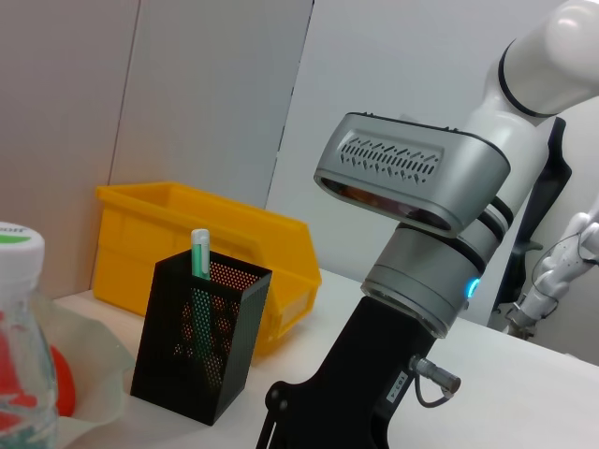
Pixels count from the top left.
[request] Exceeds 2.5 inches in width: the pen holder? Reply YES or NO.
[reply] YES
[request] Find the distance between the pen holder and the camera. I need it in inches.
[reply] 16.6 inches
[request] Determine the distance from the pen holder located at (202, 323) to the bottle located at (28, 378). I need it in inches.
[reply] 8.7 inches
